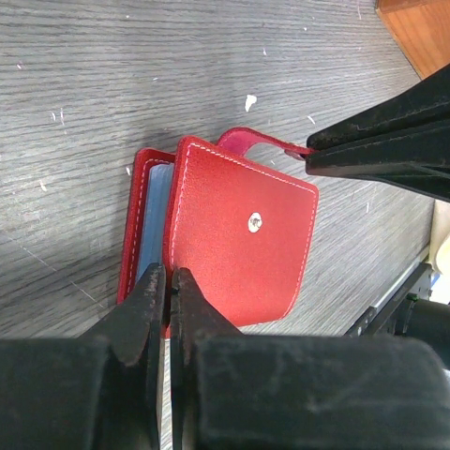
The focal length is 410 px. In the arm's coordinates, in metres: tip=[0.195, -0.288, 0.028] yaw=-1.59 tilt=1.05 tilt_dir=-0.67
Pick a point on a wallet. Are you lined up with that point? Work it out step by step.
Wallet: at (234, 211)
Spot straight below the gripper: (137, 269)
Offset right in the picture ≈ 0.031 m
Offset up in the picture ≈ 0.023 m
Picture right, in the arm's axes = (cos(yaw), sin(yaw)) = (cos(-1.59), sin(-1.59)) = (-0.019, -1.000)
Picture up, in the arm's axes = (-sin(yaw), cos(yaw)) = (1.000, -0.019)
Move = offset right × picture right + offset up × picture up = 0.031 × (-0.019, -1.000) + 0.023 × (1.000, -0.019) = (0.022, -0.031) m
Goal = tip + move = (0.195, -0.288) + (0.022, -0.031) = (0.217, -0.319) m
Length of the move = √(0.022² + (-0.031)²) = 0.038 m
Lined up (within 0.02 m)? 0.038 ≥ 0.02, so no
